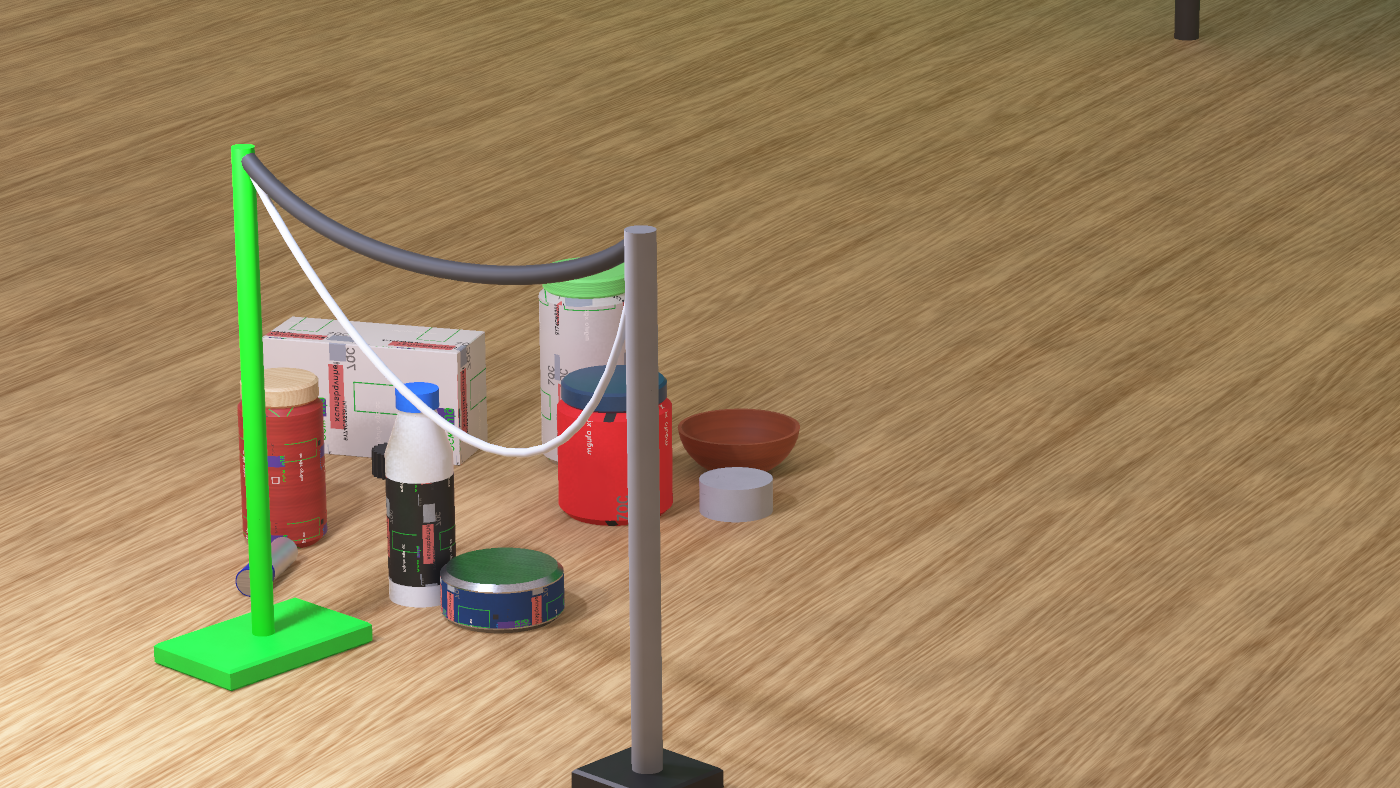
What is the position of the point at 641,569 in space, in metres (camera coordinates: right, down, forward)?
(-0.035, 0.105, 2.428)

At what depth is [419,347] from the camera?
121.66 inches

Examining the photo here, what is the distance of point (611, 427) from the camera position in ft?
9.63

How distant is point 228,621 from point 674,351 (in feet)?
2.47

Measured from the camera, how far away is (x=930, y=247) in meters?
3.71

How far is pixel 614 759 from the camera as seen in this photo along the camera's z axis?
249.0 cm

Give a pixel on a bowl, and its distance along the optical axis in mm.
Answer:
[739, 438], 3118 mm

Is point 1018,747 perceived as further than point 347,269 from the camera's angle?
No

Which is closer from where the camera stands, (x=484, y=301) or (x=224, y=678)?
(x=224, y=678)

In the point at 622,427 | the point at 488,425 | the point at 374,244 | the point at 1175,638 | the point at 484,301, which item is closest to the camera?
the point at 374,244

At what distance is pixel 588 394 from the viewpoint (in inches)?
115.58

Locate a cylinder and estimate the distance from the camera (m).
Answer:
(736, 494), 2.962 m

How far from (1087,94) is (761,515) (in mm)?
1449

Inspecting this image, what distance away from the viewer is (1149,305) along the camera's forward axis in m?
3.52

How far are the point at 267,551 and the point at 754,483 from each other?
437mm

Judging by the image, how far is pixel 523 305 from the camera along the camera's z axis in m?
3.54

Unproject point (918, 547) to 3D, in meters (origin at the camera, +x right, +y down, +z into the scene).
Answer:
(0.157, 0.110, 2.911)

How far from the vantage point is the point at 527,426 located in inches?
125.89

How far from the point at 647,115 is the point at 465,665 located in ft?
5.32
